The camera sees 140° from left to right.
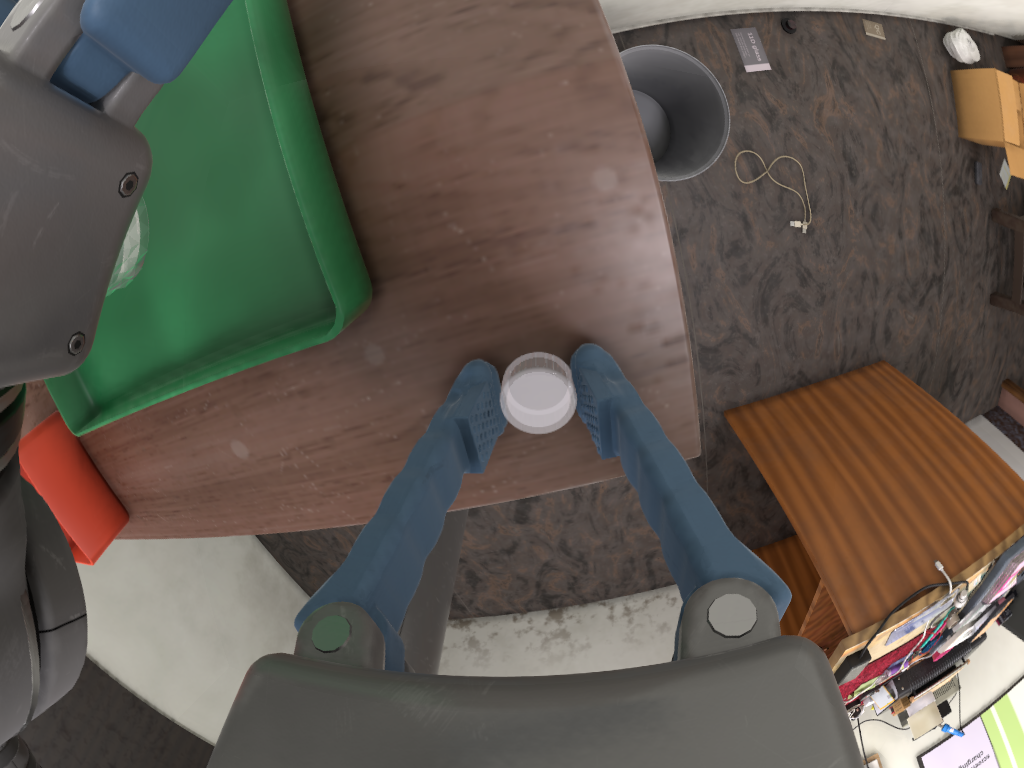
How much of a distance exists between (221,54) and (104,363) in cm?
21.6

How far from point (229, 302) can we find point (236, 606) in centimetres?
172.6

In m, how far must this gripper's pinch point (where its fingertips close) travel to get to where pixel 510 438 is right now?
0.034

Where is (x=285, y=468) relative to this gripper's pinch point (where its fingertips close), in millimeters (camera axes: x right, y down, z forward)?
(-144, 48, 42)

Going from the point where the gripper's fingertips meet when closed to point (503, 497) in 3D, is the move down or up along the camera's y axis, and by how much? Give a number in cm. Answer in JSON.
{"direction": "down", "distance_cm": 5.8}

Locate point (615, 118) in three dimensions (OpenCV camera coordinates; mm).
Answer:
(38, -98, 130)

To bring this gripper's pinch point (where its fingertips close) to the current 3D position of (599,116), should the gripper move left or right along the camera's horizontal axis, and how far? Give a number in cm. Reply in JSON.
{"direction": "right", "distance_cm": 2.1}

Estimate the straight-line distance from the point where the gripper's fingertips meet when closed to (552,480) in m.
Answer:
0.058

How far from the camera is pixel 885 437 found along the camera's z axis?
742 mm

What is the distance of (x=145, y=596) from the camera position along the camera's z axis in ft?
2.898

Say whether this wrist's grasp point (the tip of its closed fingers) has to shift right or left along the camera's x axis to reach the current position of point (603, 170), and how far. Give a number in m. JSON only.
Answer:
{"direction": "right", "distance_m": 0.023}

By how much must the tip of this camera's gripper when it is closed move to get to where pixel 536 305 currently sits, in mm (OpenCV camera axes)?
(-1, -33, -10)

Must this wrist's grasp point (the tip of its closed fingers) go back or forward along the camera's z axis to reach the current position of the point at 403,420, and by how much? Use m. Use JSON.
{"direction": "forward", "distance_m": 0.020}

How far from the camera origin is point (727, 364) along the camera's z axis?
1.024 meters

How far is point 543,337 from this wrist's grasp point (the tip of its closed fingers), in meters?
0.021

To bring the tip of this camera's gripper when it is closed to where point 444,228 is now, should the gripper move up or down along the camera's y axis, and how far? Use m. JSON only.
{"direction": "up", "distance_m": 0.062}

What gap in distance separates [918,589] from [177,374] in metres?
1.015

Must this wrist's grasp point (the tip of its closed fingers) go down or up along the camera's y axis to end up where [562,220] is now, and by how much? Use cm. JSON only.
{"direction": "up", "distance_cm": 6.4}

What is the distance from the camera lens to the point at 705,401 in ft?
3.539

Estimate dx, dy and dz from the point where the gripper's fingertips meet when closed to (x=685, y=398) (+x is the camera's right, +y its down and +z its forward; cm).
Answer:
(6.9, 0.5, 0.6)
